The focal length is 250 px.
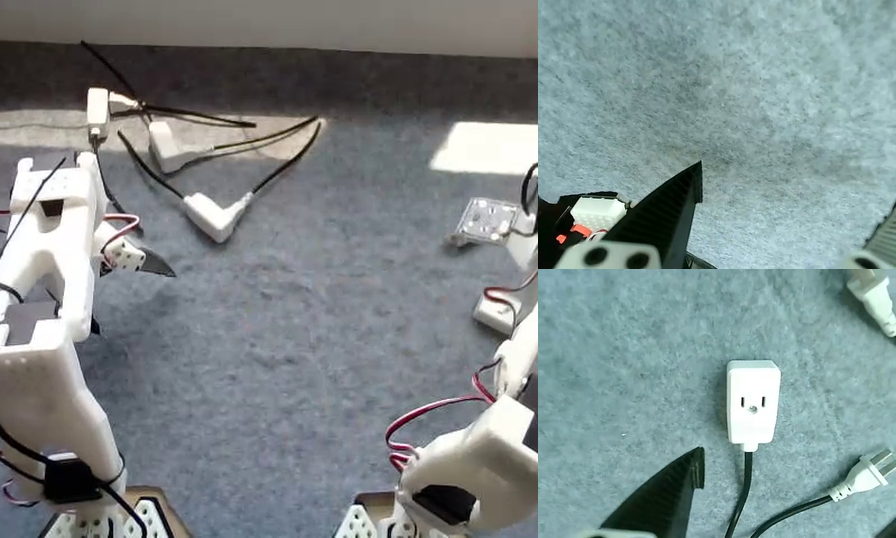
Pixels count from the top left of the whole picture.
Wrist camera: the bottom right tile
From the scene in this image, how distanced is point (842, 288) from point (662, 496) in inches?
5.78

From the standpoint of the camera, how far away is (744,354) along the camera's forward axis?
0.522 feet

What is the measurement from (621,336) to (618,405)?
0.045 meters

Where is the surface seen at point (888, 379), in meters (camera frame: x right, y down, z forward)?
(0.112, -0.017, 0.172)

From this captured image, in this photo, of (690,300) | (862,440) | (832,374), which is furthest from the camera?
(862,440)

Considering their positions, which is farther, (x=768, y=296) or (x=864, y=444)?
(x=864, y=444)

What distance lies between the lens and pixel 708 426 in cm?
17.8

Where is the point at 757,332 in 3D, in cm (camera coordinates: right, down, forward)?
(2.1, -4.4, 15.4)

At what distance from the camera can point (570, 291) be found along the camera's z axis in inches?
5.54

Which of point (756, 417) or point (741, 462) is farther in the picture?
point (741, 462)

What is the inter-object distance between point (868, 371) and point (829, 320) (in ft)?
0.151

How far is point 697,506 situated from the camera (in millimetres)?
205

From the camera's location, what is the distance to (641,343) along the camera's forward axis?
0.153 m

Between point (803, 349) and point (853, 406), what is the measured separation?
58 millimetres

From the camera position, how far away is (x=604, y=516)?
20.3cm

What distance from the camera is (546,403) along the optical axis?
164mm

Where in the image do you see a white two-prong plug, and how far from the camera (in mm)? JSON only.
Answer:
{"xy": [867, 471], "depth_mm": 194}

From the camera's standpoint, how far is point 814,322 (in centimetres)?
15.4
